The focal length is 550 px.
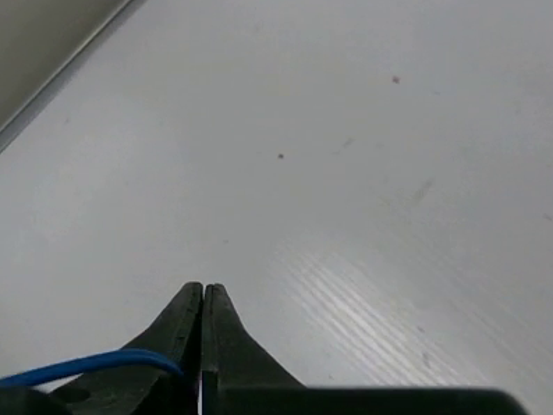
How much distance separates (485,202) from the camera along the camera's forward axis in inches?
12.45

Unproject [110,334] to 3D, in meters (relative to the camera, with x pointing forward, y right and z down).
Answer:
(0.377, -0.118, 0.091)

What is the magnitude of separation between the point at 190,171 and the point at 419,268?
7.53 inches

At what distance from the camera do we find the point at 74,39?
0.617m

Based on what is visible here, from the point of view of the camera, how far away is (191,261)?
379 mm

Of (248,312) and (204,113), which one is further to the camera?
(204,113)

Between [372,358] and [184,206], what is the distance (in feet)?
0.592

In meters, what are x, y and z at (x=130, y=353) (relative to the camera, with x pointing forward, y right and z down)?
(0.091, -0.025, 0.025)

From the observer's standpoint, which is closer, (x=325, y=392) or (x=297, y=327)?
(x=325, y=392)

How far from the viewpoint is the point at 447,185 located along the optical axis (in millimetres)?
330

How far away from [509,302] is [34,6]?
543 millimetres

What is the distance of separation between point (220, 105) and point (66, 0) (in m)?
0.280

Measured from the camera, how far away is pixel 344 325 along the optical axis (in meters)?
0.314

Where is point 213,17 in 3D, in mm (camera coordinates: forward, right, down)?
(497, -57, -172)

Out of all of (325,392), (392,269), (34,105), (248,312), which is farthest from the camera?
(34,105)

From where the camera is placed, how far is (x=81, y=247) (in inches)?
16.98

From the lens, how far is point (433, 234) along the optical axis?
31.9 centimetres

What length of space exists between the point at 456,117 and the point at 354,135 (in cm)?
6.4

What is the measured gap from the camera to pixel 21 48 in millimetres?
585

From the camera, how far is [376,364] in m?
0.297

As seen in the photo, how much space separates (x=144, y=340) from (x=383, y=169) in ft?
0.902

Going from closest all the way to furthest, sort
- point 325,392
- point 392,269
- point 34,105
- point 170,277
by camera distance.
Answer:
point 325,392 → point 392,269 → point 170,277 → point 34,105

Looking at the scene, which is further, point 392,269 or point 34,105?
point 34,105
